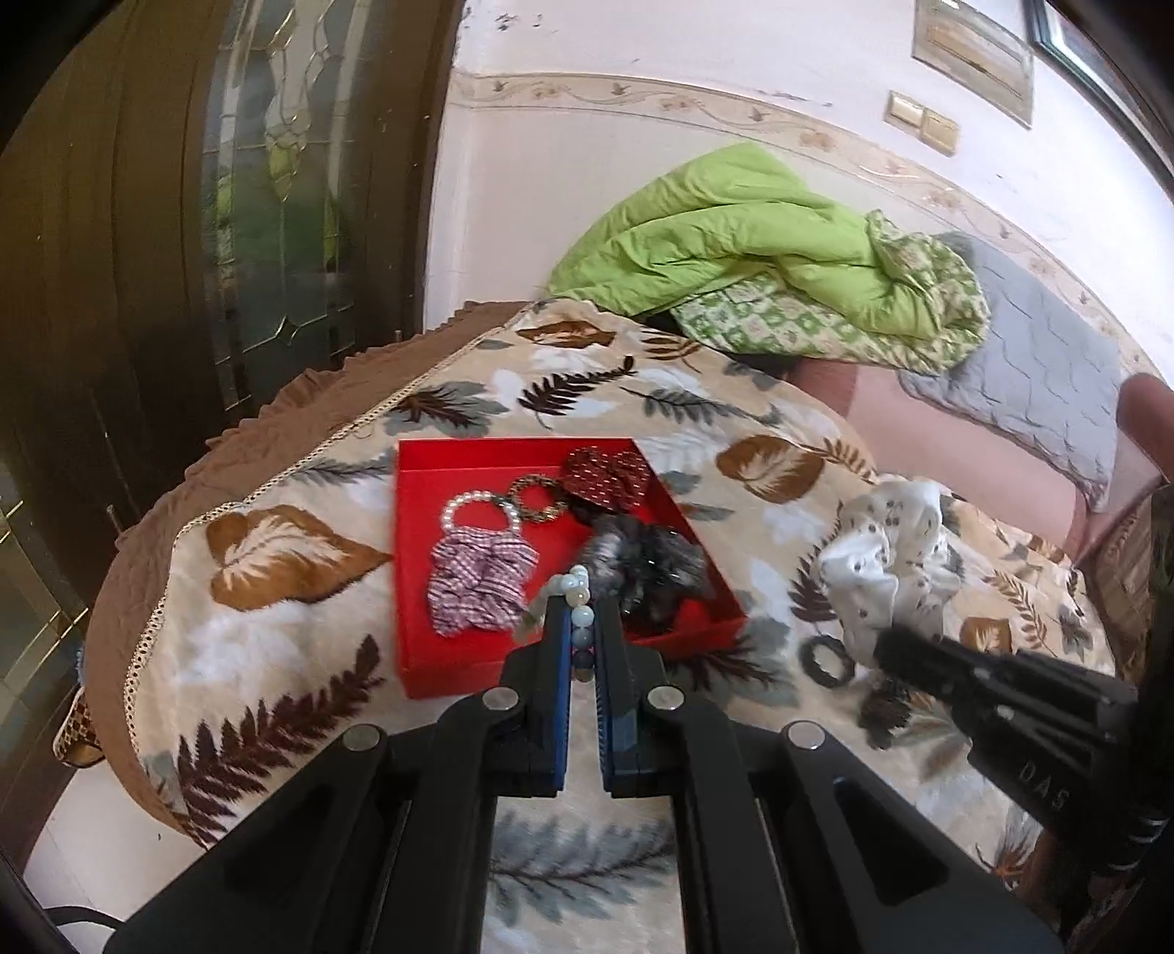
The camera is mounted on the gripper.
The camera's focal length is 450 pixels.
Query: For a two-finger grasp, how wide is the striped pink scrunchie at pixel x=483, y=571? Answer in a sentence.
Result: Measured across, the striped pink scrunchie at pixel x=483, y=571 comes to 6.1 cm.
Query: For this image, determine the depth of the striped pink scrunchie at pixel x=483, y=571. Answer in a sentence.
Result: The camera sees the striped pink scrunchie at pixel x=483, y=571 at a depth of 29.8 cm.
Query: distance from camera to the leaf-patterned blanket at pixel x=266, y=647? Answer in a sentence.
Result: The range from the camera to the leaf-patterned blanket at pixel x=266, y=647 is 22.7 cm.
